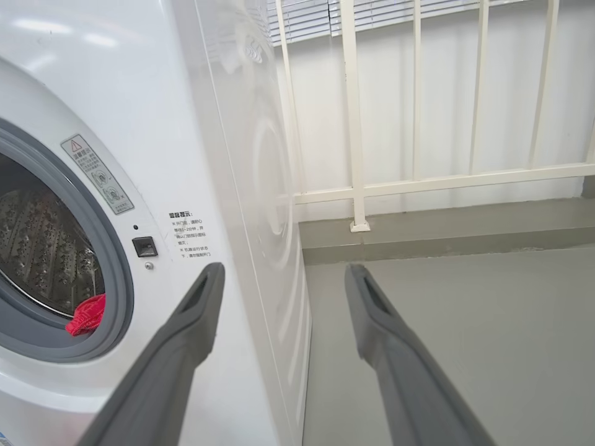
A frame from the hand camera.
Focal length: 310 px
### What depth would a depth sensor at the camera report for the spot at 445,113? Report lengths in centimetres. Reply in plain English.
The spot at 445,113 lies at roughly 116.3 centimetres from the camera.

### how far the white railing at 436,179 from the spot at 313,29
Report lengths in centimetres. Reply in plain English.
The real-world distance between the white railing at 436,179 and the spot at 313,29 is approximately 68.5 centimetres.

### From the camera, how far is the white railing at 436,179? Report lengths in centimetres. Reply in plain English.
The camera depth at the white railing at 436,179 is 117.7 centimetres.

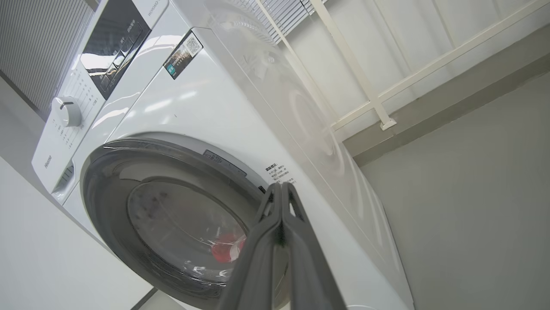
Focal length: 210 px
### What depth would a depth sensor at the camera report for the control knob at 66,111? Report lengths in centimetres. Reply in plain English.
The control knob at 66,111 lies at roughly 36.0 centimetres from the camera.

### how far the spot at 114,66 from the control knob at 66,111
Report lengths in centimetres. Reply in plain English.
The real-world distance between the spot at 114,66 and the control knob at 66,111 is approximately 14.0 centimetres.

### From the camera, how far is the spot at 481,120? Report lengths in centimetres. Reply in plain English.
The camera depth at the spot at 481,120 is 80.9 centimetres.

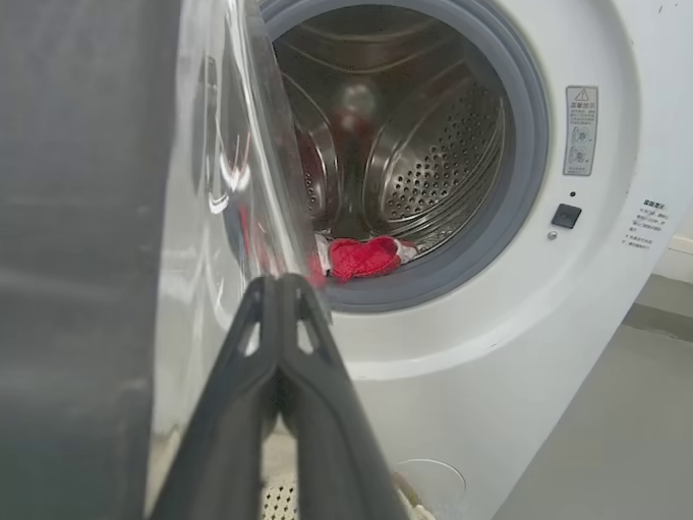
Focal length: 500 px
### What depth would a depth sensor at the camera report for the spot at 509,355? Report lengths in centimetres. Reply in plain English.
The spot at 509,355 lies at roughly 55.9 centimetres from the camera.

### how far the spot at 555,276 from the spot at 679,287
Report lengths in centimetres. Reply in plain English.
The real-world distance between the spot at 555,276 and the spot at 679,287 is approximately 134.7 centimetres.

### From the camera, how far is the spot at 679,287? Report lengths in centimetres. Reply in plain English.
The camera depth at the spot at 679,287 is 162.3 centimetres.

